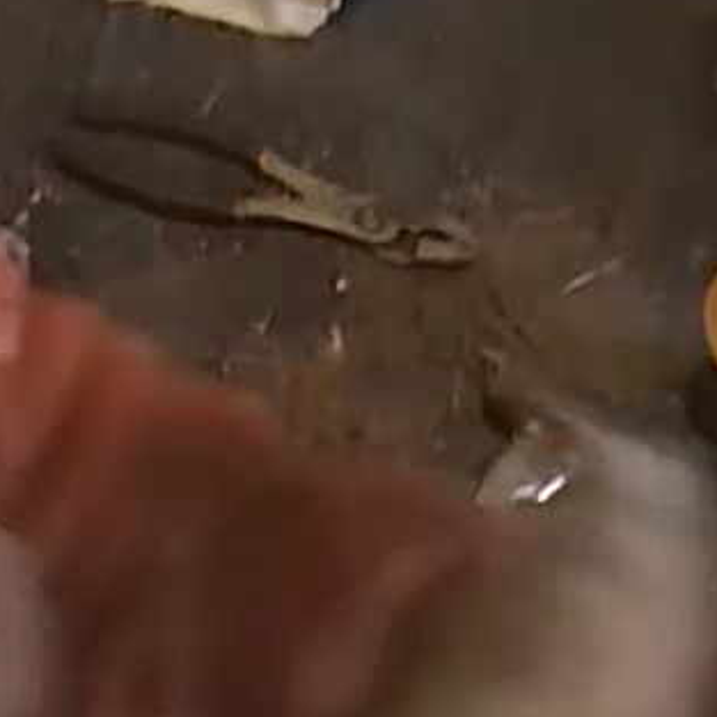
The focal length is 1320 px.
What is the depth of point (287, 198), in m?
0.612
